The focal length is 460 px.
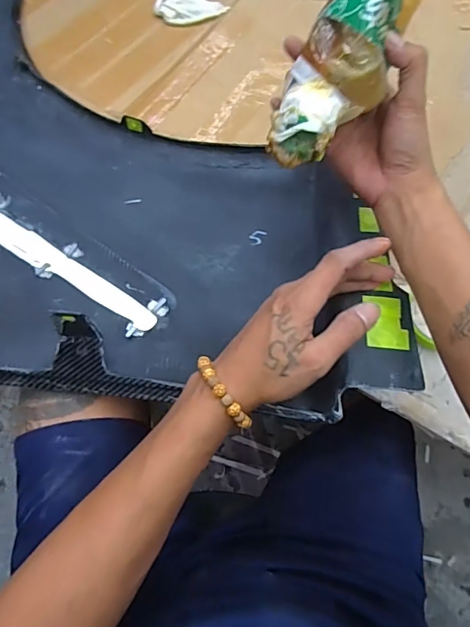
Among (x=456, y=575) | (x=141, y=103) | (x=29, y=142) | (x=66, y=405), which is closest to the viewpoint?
(x=66, y=405)

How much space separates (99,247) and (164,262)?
0.081 meters

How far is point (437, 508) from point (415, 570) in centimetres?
56.9

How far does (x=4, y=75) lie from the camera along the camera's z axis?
2.124 feet

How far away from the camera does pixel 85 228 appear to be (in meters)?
0.536

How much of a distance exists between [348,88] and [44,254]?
371mm

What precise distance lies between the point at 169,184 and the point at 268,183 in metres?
0.124

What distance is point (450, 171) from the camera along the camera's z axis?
0.638 meters

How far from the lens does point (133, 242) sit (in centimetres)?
52.2

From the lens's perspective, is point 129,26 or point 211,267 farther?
point 129,26

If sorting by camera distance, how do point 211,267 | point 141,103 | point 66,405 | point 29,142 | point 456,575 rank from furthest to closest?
point 456,575
point 141,103
point 29,142
point 211,267
point 66,405

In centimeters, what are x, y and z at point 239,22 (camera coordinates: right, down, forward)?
(0.7, -49.1, 73.8)

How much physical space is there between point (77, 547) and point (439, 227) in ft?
1.132

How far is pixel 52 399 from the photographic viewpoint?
1.505ft

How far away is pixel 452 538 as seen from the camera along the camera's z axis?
995mm

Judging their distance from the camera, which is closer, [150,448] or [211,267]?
[150,448]

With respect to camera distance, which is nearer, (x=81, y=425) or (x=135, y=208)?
(x=81, y=425)

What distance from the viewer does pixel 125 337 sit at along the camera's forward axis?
1.542 ft

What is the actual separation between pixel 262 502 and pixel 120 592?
0.745 ft

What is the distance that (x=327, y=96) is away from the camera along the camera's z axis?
310 millimetres

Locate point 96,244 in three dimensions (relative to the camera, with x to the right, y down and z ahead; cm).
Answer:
(-16.0, -8.1, 52.7)

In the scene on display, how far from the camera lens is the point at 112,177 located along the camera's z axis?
0.571 meters

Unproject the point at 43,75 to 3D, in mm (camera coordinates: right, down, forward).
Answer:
(-289, -359, 665)
